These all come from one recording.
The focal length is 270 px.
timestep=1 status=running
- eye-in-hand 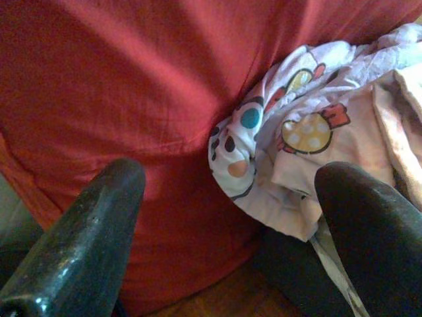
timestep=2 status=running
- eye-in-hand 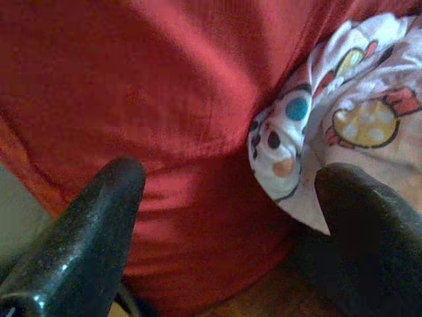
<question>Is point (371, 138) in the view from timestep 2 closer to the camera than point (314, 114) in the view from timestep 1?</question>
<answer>Yep.</answer>
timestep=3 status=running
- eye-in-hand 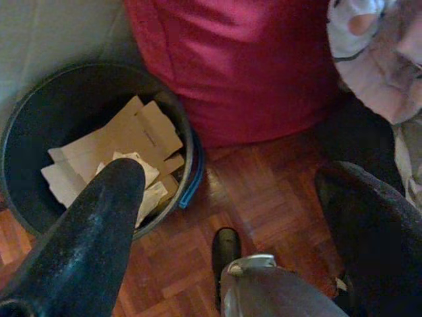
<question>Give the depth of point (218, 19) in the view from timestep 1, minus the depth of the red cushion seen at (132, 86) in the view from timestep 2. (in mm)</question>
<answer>44 millimetres.</answer>
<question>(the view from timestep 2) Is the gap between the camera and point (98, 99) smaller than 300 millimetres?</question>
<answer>Yep.</answer>
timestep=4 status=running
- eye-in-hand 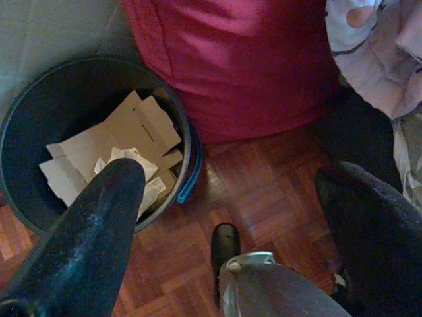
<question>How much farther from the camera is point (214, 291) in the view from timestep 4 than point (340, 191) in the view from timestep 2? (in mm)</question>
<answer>482 millimetres.</answer>
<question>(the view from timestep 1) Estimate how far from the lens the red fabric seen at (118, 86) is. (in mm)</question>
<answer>159 millimetres.</answer>
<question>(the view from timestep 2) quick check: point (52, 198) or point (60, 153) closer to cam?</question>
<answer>Point (60, 153).</answer>
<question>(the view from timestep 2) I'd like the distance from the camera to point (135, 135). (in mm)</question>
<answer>148 millimetres.</answer>
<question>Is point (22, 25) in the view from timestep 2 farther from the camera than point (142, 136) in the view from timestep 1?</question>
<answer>Nope.</answer>
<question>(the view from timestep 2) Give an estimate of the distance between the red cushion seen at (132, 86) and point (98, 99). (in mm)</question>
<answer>16 millimetres.</answer>
